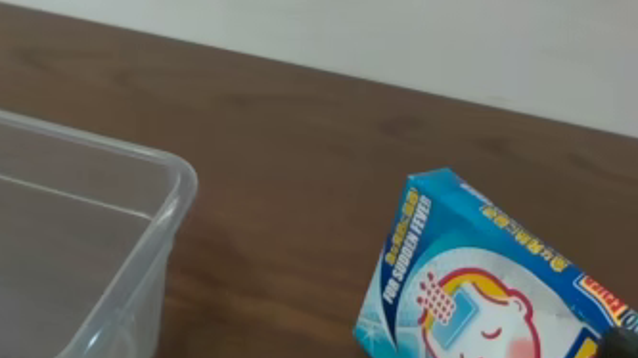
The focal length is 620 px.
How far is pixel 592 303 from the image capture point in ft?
0.735

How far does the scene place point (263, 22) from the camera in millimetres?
596

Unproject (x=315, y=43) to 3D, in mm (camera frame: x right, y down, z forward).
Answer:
(-4, -132, 598)

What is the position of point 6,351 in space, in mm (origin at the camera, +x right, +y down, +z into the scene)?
(-143, 79, 280)

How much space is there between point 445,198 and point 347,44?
0.355 meters

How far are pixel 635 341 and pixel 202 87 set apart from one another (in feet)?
1.584

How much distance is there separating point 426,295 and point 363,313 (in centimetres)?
4.9

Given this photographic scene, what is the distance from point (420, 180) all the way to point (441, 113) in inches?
12.21

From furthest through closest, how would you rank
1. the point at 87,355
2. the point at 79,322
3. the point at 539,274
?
the point at 79,322
the point at 539,274
the point at 87,355

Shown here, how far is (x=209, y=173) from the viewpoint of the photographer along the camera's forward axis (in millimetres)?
434

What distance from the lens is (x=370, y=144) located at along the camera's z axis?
505mm

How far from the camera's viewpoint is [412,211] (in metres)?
0.283

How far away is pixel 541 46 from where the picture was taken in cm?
57.1

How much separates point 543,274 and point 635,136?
437 mm

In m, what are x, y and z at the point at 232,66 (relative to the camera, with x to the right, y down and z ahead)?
(-0.083, -0.109, 0.588)

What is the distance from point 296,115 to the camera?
0.524 metres

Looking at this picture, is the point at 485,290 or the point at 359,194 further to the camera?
the point at 359,194

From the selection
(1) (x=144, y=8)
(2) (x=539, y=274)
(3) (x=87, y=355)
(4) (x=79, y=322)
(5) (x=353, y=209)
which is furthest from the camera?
(1) (x=144, y=8)

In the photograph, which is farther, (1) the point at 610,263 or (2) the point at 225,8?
(2) the point at 225,8

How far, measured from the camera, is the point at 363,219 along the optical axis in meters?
0.421

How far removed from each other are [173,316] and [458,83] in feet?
1.263

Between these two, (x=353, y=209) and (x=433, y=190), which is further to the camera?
(x=353, y=209)

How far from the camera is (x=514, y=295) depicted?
24.7 cm
